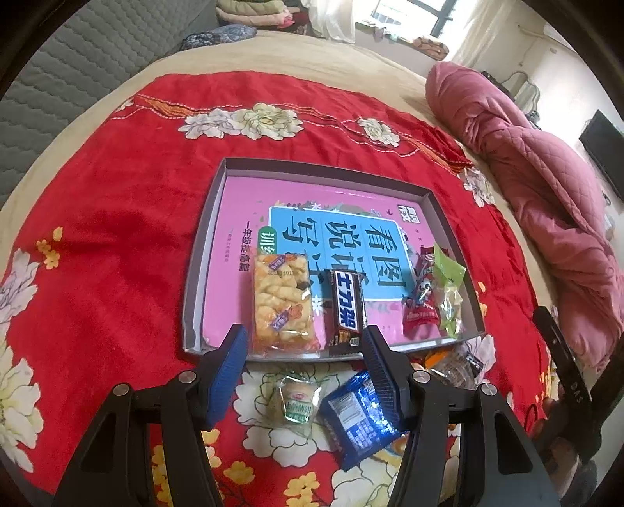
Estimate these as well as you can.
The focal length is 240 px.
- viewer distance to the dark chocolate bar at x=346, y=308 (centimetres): 20.6
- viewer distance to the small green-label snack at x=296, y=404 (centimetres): 15.8
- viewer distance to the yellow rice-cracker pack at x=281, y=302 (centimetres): 18.5
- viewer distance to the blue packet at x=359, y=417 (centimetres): 16.3
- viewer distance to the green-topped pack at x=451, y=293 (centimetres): 22.5
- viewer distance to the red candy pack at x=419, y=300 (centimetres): 22.4
